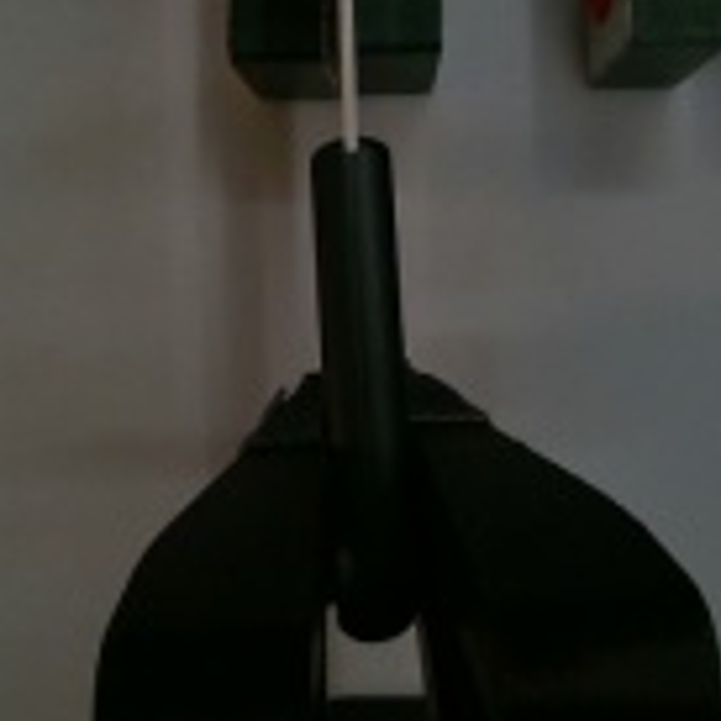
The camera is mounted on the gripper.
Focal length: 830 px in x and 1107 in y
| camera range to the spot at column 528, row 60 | 20.8 centimetres |
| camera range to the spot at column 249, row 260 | 21.0 centimetres |
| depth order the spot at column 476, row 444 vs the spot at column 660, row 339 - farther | the spot at column 660, row 339 |
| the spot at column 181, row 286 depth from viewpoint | 21.1 centimetres |
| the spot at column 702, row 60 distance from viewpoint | 17.8 centimetres |
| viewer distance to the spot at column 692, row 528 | 20.7 centimetres |
